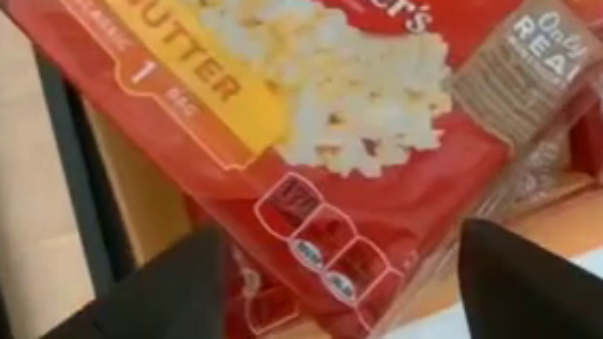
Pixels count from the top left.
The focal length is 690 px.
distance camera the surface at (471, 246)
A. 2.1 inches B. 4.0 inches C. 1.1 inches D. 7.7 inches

B

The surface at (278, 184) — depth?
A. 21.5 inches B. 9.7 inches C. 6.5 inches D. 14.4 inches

C

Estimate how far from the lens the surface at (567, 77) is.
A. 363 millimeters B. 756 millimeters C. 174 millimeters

C

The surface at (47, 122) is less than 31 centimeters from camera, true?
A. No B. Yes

B

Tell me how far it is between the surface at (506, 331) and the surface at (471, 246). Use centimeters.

1.5 centimeters.

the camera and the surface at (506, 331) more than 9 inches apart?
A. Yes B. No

B

